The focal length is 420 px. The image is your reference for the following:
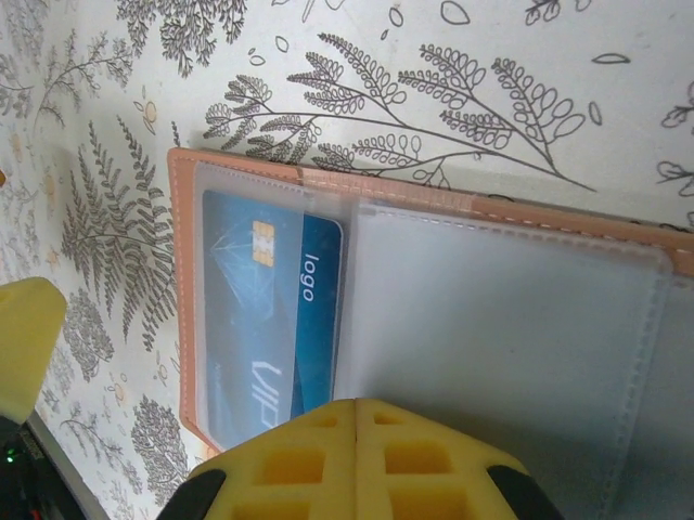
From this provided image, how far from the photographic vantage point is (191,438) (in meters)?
0.17

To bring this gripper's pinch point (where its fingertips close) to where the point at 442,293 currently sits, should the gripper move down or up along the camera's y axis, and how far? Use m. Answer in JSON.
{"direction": "up", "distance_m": 0.029}

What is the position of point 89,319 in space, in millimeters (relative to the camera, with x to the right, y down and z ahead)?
(-141, 32, 228)

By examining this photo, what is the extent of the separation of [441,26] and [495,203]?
36 millimetres

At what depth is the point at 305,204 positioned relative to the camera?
0.349 ft

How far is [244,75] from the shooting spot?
119 millimetres

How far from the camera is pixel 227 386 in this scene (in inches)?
5.66

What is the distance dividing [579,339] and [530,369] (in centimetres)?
1.1

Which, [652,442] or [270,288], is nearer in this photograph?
[652,442]

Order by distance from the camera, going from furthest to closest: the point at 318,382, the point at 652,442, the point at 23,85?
1. the point at 23,85
2. the point at 318,382
3. the point at 652,442

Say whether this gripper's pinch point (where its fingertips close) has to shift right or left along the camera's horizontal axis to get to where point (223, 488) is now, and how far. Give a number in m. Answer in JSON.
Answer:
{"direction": "left", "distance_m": 0.019}

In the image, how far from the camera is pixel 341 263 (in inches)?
3.99

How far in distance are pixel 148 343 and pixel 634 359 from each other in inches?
7.06

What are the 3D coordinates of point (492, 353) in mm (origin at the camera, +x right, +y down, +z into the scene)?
(27, 18, 81)

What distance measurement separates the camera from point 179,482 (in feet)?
0.61

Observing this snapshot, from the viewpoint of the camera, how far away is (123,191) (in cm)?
17.8

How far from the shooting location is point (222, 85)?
0.12m

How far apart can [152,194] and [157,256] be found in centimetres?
2.4

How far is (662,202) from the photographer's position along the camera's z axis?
0.208ft

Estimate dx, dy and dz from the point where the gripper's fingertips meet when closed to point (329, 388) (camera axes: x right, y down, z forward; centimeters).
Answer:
(-0.7, -0.2, 1.6)

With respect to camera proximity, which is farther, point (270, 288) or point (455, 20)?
point (270, 288)

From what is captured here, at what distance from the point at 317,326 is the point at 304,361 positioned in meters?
0.01

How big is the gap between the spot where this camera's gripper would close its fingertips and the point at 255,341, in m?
0.05

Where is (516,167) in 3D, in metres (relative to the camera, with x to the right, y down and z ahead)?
(0.030, -0.017, 0.076)

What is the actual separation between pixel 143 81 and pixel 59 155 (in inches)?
3.98

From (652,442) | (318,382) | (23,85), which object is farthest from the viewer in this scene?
(23,85)

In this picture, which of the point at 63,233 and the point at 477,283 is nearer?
the point at 477,283
